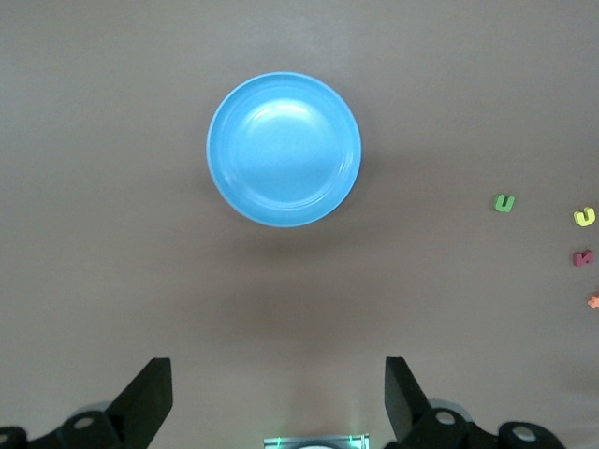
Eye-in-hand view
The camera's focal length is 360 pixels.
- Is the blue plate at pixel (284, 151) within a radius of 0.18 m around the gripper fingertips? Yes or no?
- No
